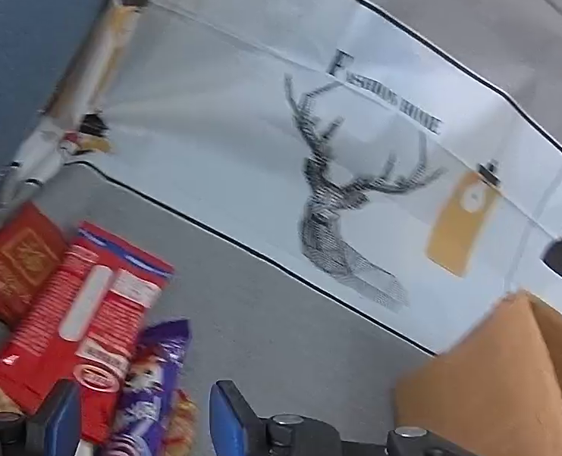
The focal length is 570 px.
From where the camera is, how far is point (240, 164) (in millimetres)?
505

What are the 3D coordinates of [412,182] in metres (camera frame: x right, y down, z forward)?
(0.137, -0.046, 0.568)

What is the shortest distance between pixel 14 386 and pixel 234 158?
1.035 ft

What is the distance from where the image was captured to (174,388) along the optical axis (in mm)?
279

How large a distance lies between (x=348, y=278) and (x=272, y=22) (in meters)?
0.242

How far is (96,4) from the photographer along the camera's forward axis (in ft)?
1.184

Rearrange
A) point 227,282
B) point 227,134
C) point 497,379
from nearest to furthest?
1. point 497,379
2. point 227,282
3. point 227,134

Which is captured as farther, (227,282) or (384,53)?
(384,53)

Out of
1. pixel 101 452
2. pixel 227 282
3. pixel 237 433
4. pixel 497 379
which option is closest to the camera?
pixel 237 433

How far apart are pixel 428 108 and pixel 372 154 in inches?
3.08

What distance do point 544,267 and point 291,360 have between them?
42.4cm

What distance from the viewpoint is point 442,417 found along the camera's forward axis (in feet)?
1.192

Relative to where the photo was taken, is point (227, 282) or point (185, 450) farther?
point (227, 282)

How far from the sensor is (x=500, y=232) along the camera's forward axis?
62.0 centimetres

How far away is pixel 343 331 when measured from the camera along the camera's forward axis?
0.438m

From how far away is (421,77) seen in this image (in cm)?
54.5

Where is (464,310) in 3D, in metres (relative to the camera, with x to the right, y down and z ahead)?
(0.202, 0.085, 0.585)

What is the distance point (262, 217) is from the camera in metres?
0.486

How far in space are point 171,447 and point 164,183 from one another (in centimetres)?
23.7

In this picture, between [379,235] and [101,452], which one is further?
[379,235]

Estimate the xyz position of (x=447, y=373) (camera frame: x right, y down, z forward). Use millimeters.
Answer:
(122, 101, 383)

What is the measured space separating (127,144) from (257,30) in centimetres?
16.2

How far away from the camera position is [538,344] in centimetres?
32.2
